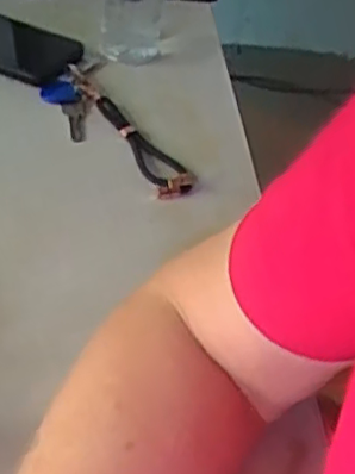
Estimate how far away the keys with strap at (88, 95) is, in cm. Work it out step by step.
Opposite edges: (67, 65), (170, 198)
Real span ≈ 14.3 cm
Apparent span = √((170 − 67)² + (198 − 65)²) = 168 px
Focal length ≈ 760 px
Distance from the camera = focal length × real span ÷ apparent span = 760 × 14.3 ÷ 168 = 64.7 cm
